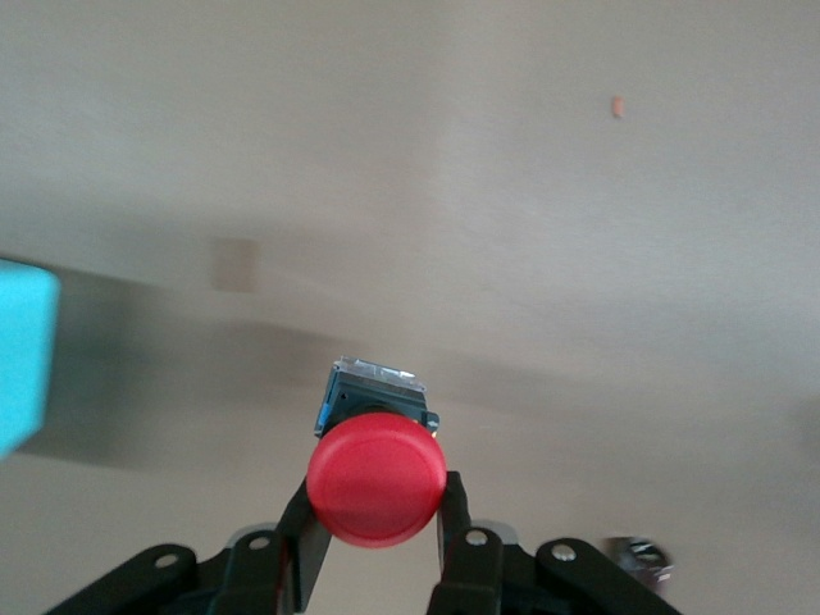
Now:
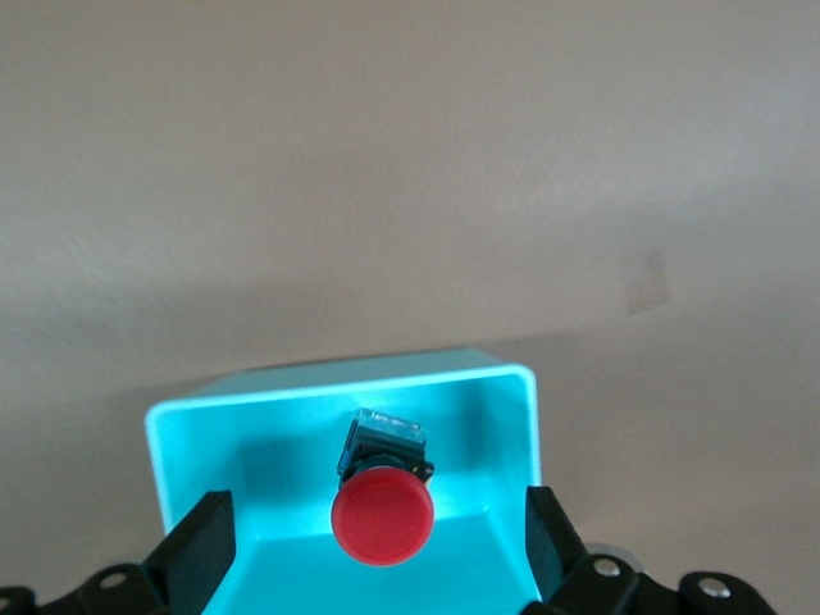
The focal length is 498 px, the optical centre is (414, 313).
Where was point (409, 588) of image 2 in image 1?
out of view
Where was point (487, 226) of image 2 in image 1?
[90, 160]
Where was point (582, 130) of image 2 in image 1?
[202, 102]
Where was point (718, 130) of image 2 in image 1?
[335, 145]
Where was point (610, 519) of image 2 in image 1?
[154, 470]
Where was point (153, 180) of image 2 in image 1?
out of view
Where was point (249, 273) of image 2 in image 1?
out of view
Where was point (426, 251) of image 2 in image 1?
[23, 164]
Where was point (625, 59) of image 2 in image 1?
[259, 50]
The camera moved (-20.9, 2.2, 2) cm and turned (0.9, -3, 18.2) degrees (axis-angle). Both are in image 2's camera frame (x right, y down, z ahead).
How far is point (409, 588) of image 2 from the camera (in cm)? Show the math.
In image 1: out of view, so can't triangulate
Depth: about 22.2 cm
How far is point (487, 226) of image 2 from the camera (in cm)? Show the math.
In image 1: (90, 160)
Lens distortion: small
Corrected for the turn = (90, 160) rotated by (-0.9, 3, -18.2) degrees = (98, 274)
Disparity in x = 98 - 487 = -389 px
Pixels from centre = 98 - 414 = -316 px
Depth = (focal length * move right - pixels from centre * move ahead) / disparity = (498 * (-20.9) - (-316) * 2) / (-389) = (-10408.2 - (-632)) / (-389) = -9776.2 / (-389) = 25.1 cm
